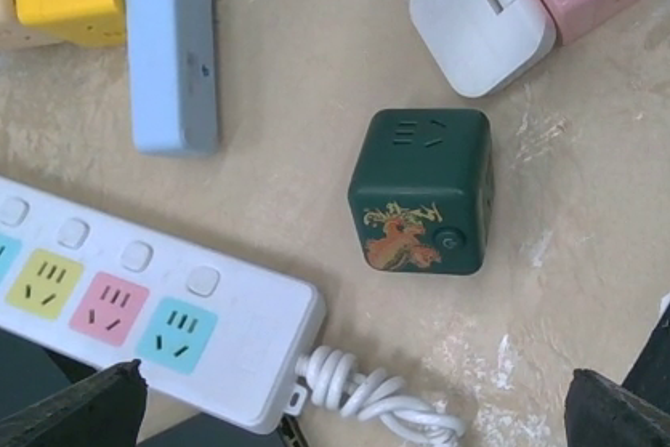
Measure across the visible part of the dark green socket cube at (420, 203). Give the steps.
Actual span ≈ 7.4 cm
Endpoints: (420, 109), (420, 271)
Apparent span = 271 - 109 = 162 px
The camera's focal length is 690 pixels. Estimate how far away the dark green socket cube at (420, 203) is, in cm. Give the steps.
Depth = focal length × actual span / apparent span = 690 × 7.4 / 162 = 31.5 cm
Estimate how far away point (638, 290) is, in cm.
34.0
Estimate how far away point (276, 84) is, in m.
0.379
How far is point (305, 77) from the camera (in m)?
0.375
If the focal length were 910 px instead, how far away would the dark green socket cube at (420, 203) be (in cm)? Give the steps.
Depth = focal length × actual span / apparent span = 910 × 7.4 / 162 = 41.6 cm
